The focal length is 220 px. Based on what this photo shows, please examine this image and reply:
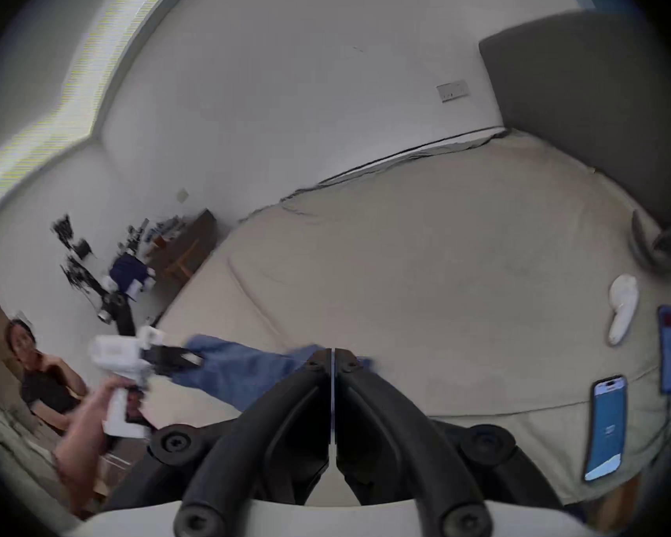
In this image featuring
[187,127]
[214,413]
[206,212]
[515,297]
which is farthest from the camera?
[206,212]

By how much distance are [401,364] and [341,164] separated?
125.9 centimetres

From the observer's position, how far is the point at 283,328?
1.738ft

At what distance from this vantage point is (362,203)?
0.87 meters

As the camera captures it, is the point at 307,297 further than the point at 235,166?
No

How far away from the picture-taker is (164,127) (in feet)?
3.94

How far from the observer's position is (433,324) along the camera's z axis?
363mm

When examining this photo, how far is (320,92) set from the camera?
1.01 m

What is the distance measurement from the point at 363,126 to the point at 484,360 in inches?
50.17

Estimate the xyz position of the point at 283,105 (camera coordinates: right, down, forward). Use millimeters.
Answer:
(-309, -972, 1082)

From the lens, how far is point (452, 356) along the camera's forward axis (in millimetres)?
306

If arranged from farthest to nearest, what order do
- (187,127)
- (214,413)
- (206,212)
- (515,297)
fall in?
(206,212) > (187,127) > (214,413) > (515,297)

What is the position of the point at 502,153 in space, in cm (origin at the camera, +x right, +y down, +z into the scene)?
(68.1, -45.7, 66.0)

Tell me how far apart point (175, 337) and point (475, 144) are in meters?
1.60

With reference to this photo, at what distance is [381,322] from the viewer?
42.2cm

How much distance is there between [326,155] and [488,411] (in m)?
1.41

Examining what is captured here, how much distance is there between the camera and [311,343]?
0.46 metres

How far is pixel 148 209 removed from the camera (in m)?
1.84

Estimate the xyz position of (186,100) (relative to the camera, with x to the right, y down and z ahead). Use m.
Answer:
(-1.076, -1.201, 1.062)

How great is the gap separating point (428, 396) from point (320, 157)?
1.36 m

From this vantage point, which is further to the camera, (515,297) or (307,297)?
(307,297)

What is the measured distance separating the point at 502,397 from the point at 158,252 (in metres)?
1.97
